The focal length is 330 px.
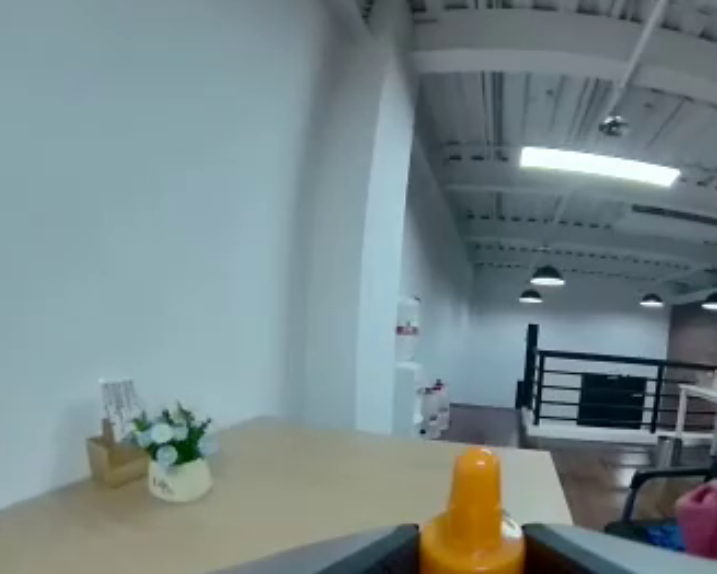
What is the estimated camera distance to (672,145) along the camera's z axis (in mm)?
1944

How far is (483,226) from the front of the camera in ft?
14.446

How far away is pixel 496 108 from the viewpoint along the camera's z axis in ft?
7.845

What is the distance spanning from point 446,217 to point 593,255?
2.196 meters

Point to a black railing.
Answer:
(601, 388)

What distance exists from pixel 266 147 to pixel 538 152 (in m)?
1.645

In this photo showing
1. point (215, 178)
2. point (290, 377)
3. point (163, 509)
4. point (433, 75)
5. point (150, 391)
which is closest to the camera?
point (163, 509)

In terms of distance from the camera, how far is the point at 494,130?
8.738 feet

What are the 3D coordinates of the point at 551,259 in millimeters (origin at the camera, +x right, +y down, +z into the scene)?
(2626, -475, 4120)

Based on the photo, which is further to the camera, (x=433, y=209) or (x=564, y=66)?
(x=433, y=209)

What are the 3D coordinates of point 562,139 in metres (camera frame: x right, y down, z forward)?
(1.658, -1.375, 2.473)

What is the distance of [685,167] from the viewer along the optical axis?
2087 mm

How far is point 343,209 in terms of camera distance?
4.797 feet

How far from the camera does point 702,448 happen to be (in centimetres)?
181.8

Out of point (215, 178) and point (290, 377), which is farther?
point (290, 377)

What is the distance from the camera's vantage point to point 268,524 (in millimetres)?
479

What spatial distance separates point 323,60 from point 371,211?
0.735 metres

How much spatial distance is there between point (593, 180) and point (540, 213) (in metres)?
1.190
